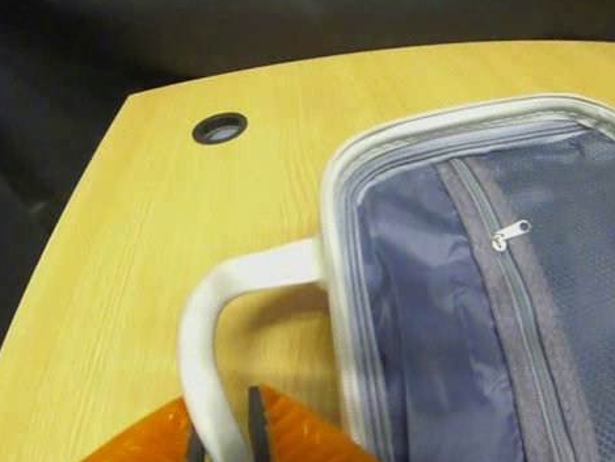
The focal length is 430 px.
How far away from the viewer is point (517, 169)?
0.771 ft

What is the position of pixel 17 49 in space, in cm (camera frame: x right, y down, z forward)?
(-36.2, -26.9, 39.7)

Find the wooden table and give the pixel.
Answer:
[134,213]

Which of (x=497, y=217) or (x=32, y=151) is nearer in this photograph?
(x=497, y=217)

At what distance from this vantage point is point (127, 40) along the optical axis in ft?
1.408

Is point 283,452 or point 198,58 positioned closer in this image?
point 283,452

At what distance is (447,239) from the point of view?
218 mm

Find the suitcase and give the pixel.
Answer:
(464, 121)

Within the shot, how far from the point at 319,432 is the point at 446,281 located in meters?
0.121

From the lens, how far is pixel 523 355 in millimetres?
170

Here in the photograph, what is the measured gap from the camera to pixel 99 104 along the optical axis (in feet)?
1.594

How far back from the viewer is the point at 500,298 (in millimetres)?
192

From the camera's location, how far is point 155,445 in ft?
0.321

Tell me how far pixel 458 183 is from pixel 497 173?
0.028 metres

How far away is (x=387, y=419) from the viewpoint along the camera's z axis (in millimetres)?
153

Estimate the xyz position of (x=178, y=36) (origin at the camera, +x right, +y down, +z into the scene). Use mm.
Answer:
(-146, -267, 437)

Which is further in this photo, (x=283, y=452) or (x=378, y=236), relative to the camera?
(x=378, y=236)

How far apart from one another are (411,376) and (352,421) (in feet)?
0.134

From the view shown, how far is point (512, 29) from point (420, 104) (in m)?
0.274
